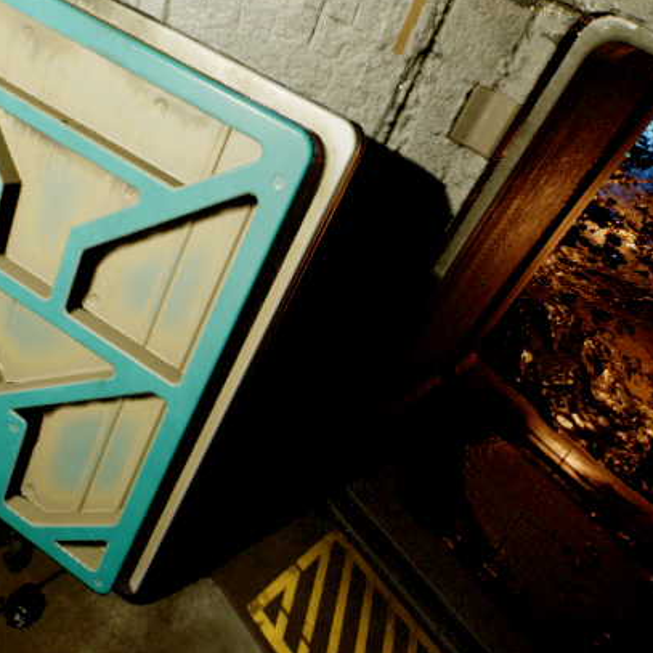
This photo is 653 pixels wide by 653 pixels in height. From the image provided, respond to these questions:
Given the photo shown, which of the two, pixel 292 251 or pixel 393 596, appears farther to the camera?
pixel 393 596

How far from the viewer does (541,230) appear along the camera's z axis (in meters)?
3.08

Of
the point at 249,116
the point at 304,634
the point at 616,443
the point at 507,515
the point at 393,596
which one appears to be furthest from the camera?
the point at 616,443

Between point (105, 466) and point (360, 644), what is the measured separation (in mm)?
1414

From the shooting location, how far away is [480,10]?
1455 mm

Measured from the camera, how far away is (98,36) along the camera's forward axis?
1.31 metres

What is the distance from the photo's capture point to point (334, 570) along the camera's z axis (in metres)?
2.60

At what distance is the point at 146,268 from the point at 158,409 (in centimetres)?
49

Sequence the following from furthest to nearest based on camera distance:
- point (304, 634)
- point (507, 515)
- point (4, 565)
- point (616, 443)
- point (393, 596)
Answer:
point (616, 443) → point (507, 515) → point (393, 596) → point (304, 634) → point (4, 565)

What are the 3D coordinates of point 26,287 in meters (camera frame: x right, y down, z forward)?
(-1.00, -0.13, 1.65)

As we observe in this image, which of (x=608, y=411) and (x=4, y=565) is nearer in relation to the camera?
(x=4, y=565)

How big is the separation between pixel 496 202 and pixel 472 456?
2.04 metres

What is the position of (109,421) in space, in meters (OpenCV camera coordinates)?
(-0.77, 0.33, 1.82)

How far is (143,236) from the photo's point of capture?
1.55 meters

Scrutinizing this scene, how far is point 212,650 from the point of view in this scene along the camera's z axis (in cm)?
222

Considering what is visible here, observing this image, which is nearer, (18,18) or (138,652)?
(18,18)

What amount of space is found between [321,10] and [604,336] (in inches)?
180

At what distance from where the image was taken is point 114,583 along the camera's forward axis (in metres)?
1.95

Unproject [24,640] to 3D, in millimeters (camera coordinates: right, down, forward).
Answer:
(-1151, 1186, 2001)

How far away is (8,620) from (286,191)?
1977 mm

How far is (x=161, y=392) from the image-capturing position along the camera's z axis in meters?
1.62

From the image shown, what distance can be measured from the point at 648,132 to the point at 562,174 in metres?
14.9

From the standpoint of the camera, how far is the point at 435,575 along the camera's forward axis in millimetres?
2691
